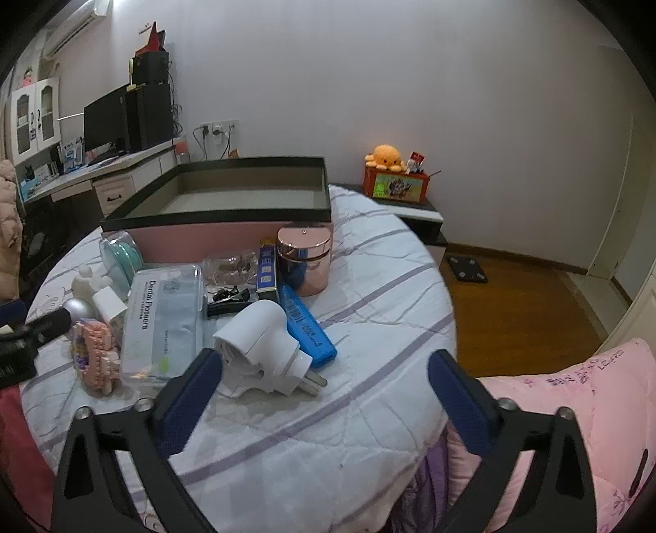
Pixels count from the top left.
The rose-gold jar at <305, 262> vs the point at <392, 183>, which is nearer the lens? the rose-gold jar at <305, 262>
Distance from the point at <313, 407> to the round table at <369, 287>? Report lengths in cm. 12.6 centimetres
Say whether the blue stick at <308, 328> is located less than 7.1 centimetres from the camera that shot this. (yes/no) no
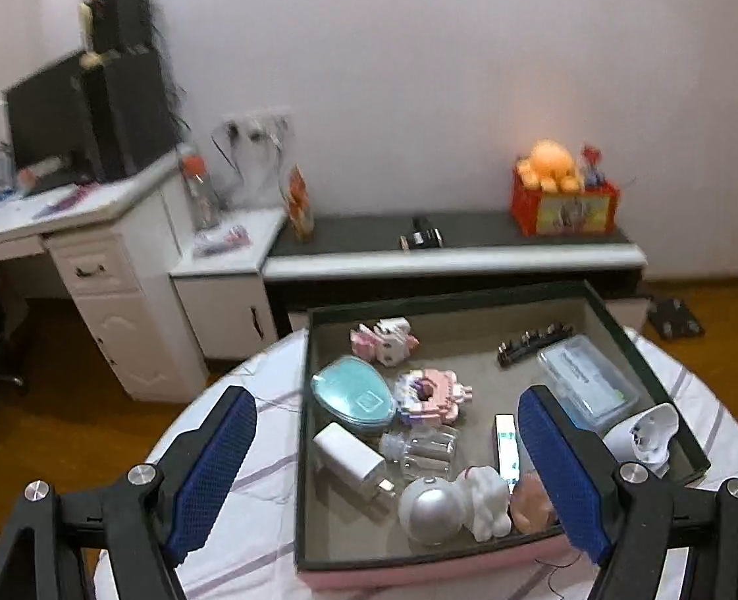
The point at <695, 419> vs the monitor at <58, 126>, which is nearer the lens? the point at <695, 419>
Distance from the silver ball at <432, 511> to the point at <575, 344>? Report lengths in cm. 20.7 centimetres
Say whether the teal case at <353, 395> is located less than 60 centimetres from the camera that shot this. (yes/no) yes
